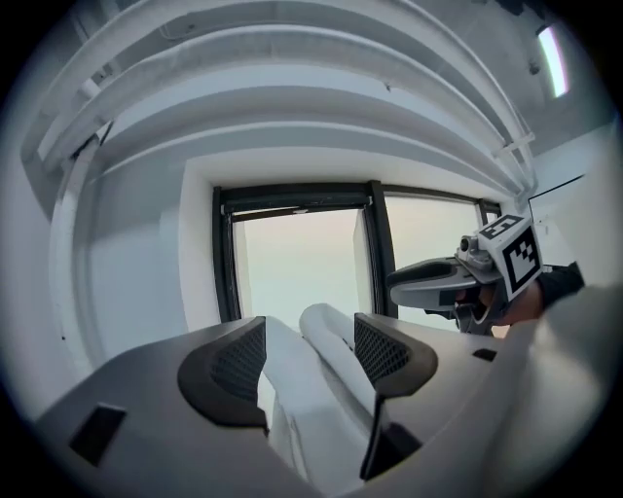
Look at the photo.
spatial distance the spot at [371, 206] to the spot at [223, 141] (mm) = 809
farther one between the spot at [310, 164] and the spot at [247, 231] = spot at [247, 231]
depth of the spot at [371, 206] (mm) = 813
